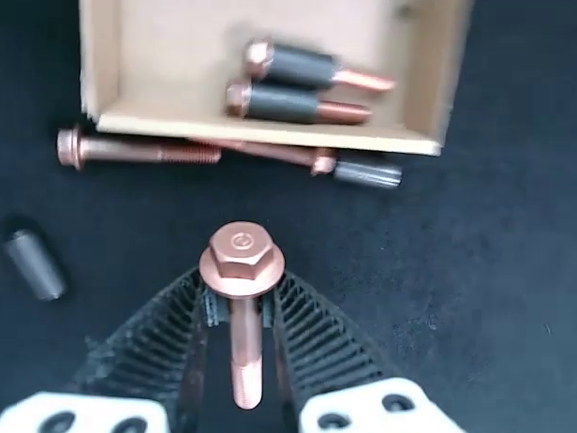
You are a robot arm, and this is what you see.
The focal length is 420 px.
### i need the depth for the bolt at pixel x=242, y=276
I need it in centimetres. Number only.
11.6

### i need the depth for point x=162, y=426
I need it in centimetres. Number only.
7.0

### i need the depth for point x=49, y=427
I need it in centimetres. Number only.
7.0

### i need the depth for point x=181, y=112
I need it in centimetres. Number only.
19.6

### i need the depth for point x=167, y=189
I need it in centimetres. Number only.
21.6

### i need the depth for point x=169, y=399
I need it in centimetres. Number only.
8.0

